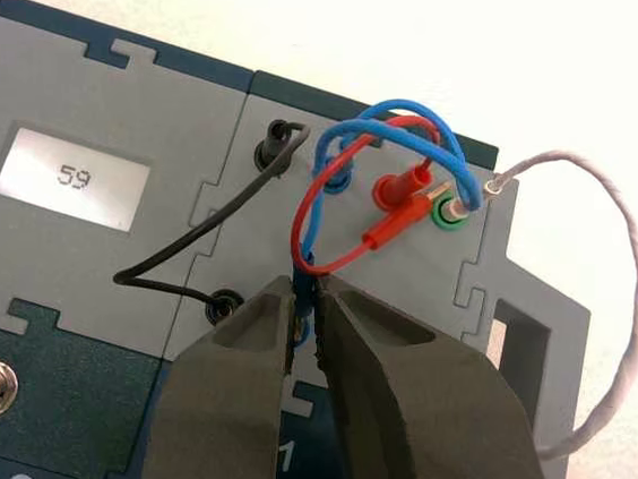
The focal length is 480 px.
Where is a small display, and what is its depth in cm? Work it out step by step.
Position in the image: (77, 181)
Edge pixels: (6, 159), (139, 200)
Size in pixels = √((139 - 6)² + (200 - 159)²) = 139 px
Physical size ≈ 4.9 cm
Depth = focal length · physical size / size in pixels = 480 · 4.9 / 139 = 16.9 cm
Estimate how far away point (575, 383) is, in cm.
17.6
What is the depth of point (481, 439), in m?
0.070
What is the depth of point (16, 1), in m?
0.181
